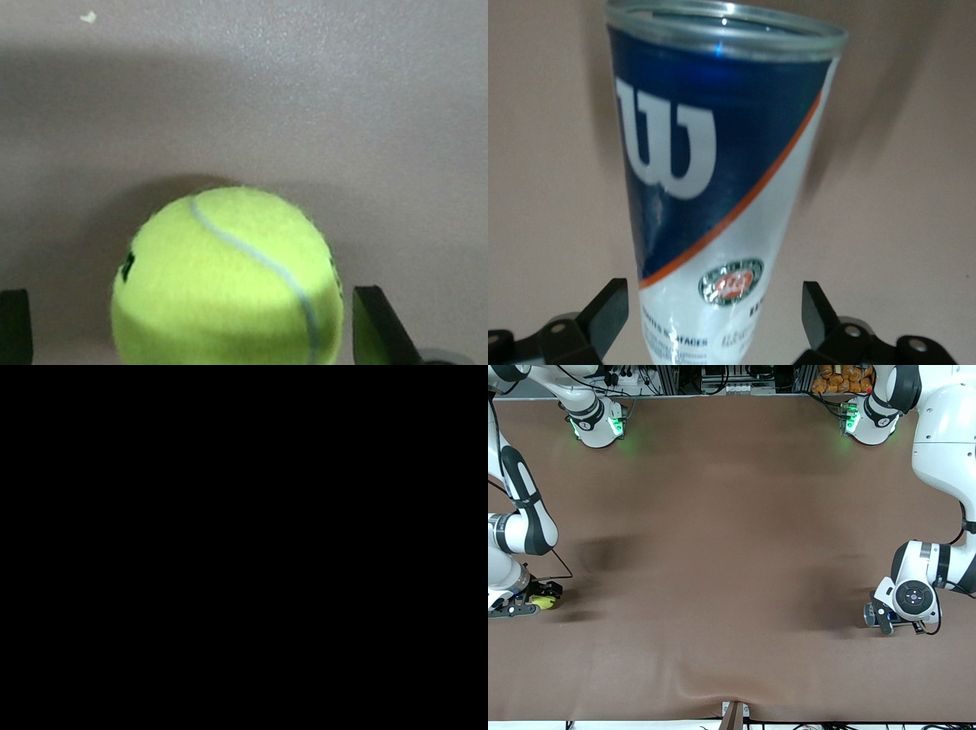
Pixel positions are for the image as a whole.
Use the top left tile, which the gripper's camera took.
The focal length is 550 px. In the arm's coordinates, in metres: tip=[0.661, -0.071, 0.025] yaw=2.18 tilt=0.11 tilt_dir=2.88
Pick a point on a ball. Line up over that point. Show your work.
Ball: at (228, 308)
Going straight down, the gripper lands at: (193, 302)
Error right in the picture ≈ 0.007 m
Error up in the picture ≈ 0.012 m
Picture right, in the arm's axes = (cos(yaw), sin(yaw)) = (cos(2.18), sin(2.18)) = (-0.572, 0.820)
Picture up, in the arm's axes = (-sin(yaw), cos(yaw)) = (-0.820, -0.572)
Move = error right · picture right + error up · picture up = 0.007 · (-0.572, 0.820) + 0.012 · (-0.820, -0.572) = (-0.014, -0.001) m
New position = tip + move = (0.661, -0.071) + (-0.014, -0.001) = (0.647, -0.072) m
Distance to move = √((-0.014)² + (-0.001)²) = 0.014 m
Lined up already (within 0.02 m)? 0.014 < 0.02, so yes
